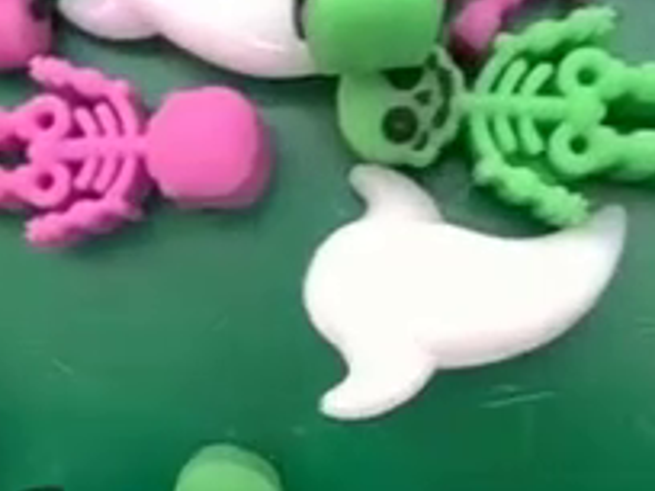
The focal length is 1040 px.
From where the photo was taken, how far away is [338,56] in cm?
10.1

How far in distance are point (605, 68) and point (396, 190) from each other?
0.073 feet

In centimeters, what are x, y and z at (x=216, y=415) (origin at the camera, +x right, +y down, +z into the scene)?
(-1.3, 1.9, 11.5)

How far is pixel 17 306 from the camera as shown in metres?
0.117

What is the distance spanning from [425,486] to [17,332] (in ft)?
0.161

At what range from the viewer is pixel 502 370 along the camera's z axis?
0.114 metres

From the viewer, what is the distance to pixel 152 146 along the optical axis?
107 mm

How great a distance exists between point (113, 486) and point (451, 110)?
0.055 metres

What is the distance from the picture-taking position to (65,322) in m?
0.116

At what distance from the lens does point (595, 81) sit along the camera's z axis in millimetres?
107

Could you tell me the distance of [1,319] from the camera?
0.117 meters

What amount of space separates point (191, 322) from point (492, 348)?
0.107 ft

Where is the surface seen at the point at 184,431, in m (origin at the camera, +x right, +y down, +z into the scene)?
(-0.016, 0.021, 0.115)

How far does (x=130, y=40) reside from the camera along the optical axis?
0.117 m

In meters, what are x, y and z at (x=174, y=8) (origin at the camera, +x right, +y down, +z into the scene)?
(-0.016, -0.024, 0.108)

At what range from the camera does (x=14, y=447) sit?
4.57 inches

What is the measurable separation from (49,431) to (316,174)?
42 millimetres
